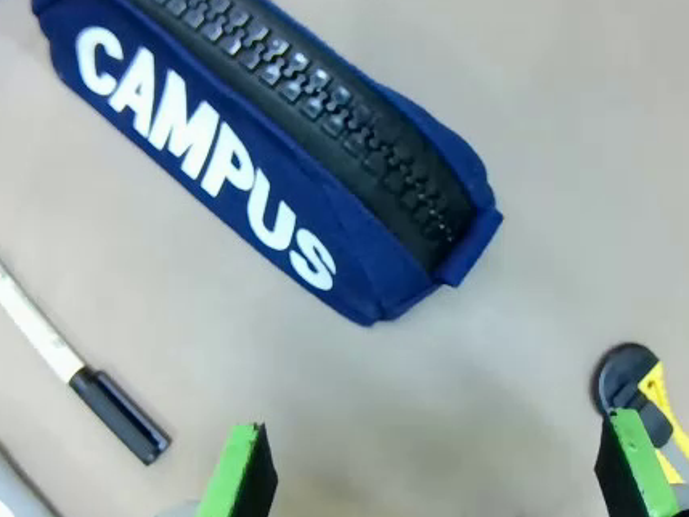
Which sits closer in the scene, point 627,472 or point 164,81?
point 627,472

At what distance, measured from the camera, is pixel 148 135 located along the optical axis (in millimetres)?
242

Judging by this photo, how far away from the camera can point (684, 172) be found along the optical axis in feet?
0.856

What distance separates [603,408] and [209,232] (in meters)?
0.193

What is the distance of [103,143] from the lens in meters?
0.255

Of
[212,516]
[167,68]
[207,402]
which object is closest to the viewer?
[212,516]

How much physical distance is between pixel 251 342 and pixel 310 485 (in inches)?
2.61

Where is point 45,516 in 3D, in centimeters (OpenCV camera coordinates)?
(-13.8, 11.4, 22.4)

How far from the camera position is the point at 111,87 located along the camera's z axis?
9.29 inches

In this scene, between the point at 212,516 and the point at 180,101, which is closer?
the point at 212,516

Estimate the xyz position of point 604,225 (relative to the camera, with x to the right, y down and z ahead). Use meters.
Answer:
(0.121, -0.016, 0.256)

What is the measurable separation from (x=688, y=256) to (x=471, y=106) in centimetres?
13.1

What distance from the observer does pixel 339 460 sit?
0.786 feet

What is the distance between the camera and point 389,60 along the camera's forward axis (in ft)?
0.865

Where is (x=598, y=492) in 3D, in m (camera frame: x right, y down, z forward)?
(0.116, 0.109, 0.239)

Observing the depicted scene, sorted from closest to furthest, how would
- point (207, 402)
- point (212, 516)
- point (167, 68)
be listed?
point (212, 516), point (167, 68), point (207, 402)

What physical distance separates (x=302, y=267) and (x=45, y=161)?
139mm

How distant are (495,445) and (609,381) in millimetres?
58

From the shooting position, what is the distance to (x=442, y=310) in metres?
0.249

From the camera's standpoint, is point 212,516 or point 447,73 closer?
point 212,516

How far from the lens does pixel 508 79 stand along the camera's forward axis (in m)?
0.264

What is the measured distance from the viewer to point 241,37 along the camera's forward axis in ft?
0.587

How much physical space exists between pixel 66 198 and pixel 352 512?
19.1 centimetres
